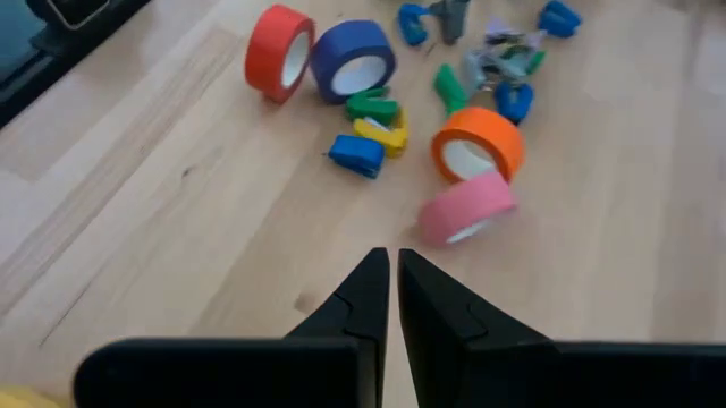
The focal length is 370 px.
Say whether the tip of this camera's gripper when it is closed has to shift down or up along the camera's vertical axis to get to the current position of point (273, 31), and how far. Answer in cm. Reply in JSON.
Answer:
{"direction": "up", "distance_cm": 13.4}

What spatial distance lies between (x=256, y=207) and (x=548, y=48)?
0.324m

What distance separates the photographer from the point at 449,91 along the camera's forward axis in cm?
30.5

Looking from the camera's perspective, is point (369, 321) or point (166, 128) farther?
point (166, 128)

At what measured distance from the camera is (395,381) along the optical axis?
9.27 inches

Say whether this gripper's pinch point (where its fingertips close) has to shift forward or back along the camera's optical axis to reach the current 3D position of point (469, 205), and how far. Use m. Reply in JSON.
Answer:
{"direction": "forward", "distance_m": 0.107}

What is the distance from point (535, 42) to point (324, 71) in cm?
19.7

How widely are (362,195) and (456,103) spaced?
111mm

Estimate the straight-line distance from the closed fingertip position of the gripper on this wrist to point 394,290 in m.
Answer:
0.151

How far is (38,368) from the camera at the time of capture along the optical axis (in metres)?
0.211

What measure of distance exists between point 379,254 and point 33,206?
0.266m

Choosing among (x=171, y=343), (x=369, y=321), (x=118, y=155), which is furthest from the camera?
(x=118, y=155)

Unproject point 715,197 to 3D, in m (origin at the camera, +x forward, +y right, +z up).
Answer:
(0.326, 0.315, 0.006)

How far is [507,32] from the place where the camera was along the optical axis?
0.321m

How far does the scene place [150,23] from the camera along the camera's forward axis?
12.07 inches

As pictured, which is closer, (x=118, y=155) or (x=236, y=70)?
(x=118, y=155)

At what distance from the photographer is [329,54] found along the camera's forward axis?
0.834ft

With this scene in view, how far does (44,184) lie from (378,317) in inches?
11.36

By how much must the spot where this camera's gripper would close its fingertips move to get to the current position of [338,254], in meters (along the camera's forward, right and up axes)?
(0.152, -0.027, -0.017)

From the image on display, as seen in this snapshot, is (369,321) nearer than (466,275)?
Yes

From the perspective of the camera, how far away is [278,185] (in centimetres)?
27.3

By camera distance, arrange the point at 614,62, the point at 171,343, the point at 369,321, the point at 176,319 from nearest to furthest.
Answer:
the point at 171,343, the point at 369,321, the point at 176,319, the point at 614,62

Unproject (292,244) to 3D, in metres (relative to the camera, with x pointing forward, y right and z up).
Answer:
(0.259, -0.049, -0.028)

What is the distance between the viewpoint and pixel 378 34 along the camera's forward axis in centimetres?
25.8

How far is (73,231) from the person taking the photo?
0.791ft

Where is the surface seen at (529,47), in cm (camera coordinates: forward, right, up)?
(32.1, 14.7, 13.8)

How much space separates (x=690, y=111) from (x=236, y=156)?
1.420 feet
